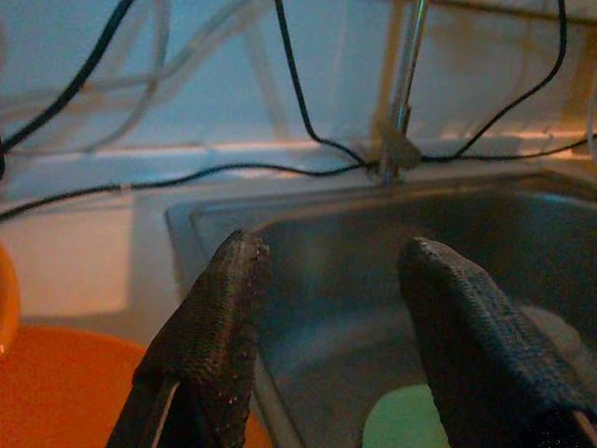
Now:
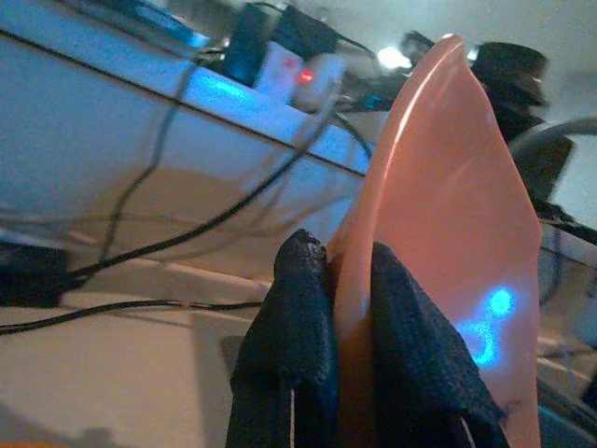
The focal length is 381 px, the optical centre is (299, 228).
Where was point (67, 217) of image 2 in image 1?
out of view
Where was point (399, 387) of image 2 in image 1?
on the gripper
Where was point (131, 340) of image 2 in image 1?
[65, 231]
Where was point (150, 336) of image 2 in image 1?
[88, 224]
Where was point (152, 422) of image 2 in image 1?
[78, 294]
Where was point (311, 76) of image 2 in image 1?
out of view
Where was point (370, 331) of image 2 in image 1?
on the gripper
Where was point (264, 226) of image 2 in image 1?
[185, 79]
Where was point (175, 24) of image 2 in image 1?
out of view
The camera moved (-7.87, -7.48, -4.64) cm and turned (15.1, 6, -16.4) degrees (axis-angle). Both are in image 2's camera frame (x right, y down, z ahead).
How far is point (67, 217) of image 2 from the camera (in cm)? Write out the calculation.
Match in image 1: out of view, so can't triangulate
Estimated depth ~ 34.8 cm
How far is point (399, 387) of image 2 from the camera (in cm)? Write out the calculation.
Match in image 1: it moves with the camera, so can't triangulate
Estimated depth ~ 5.9 cm
